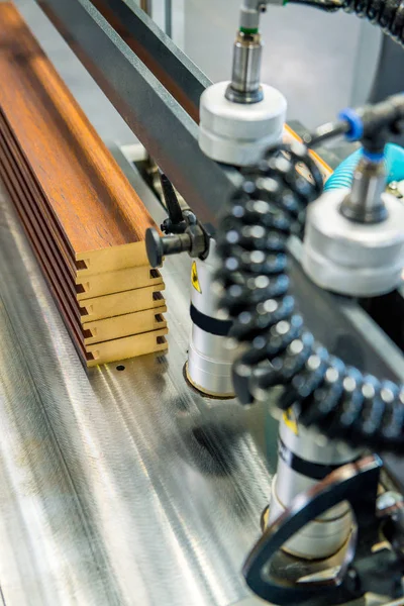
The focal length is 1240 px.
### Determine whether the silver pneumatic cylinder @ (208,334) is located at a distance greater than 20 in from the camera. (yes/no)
yes

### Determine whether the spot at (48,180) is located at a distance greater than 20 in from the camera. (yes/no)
yes

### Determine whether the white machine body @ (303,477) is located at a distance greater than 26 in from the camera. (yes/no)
yes

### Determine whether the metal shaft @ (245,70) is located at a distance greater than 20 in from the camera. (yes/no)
yes

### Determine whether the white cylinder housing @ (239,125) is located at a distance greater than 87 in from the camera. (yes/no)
no

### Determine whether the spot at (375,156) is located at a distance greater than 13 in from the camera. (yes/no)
yes

